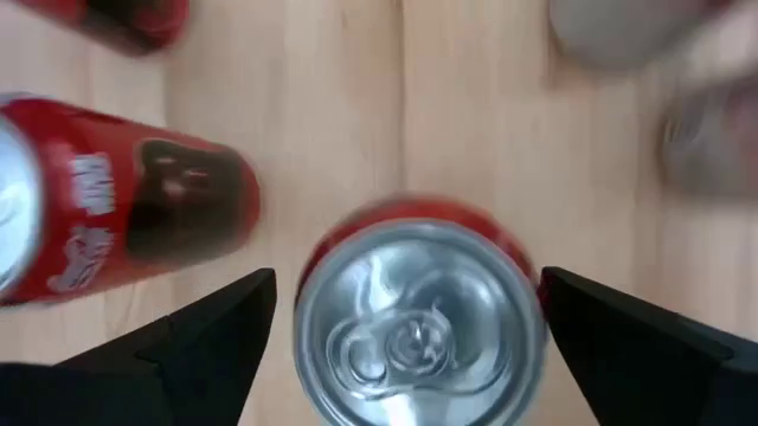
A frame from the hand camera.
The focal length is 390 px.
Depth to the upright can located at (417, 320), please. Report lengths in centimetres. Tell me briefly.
Maybe 8.6 cm.
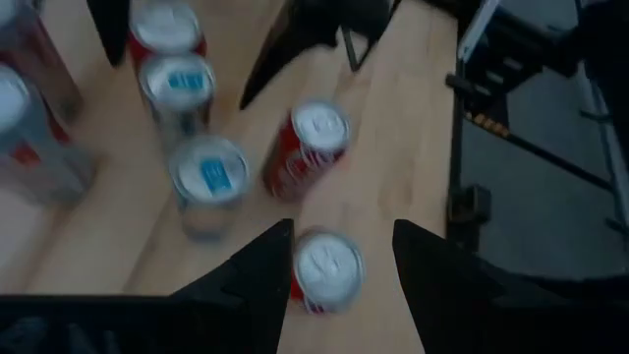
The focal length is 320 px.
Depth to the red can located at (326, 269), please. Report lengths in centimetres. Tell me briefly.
Maybe 22.9 cm.
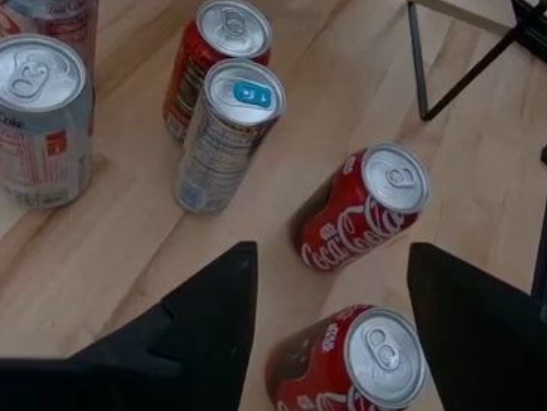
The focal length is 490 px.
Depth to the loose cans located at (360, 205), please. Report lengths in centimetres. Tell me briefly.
Maybe 32.7 cm.
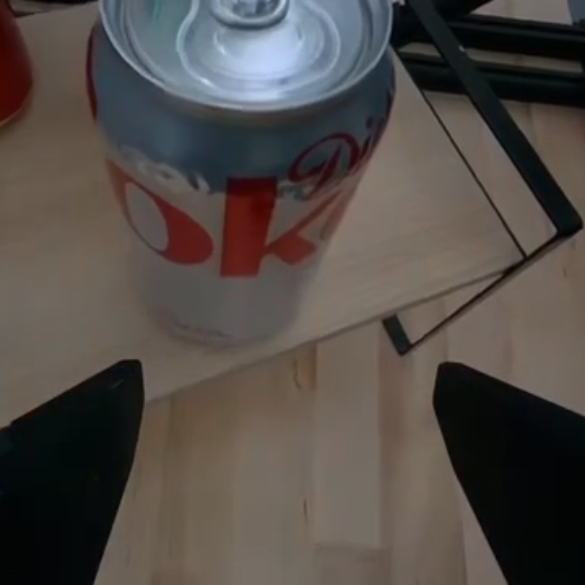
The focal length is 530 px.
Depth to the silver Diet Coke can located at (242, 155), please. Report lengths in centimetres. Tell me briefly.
Maybe 9.2 cm.
